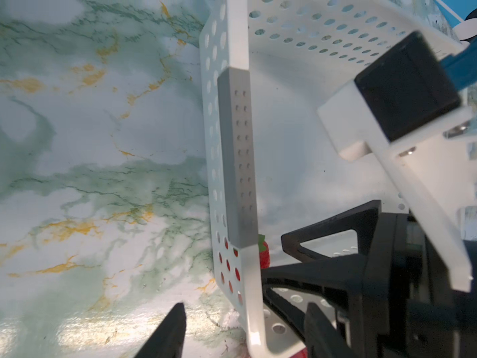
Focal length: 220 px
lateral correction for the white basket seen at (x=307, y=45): right
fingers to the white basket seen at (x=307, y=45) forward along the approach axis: 18.2cm
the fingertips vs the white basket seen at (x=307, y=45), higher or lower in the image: lower
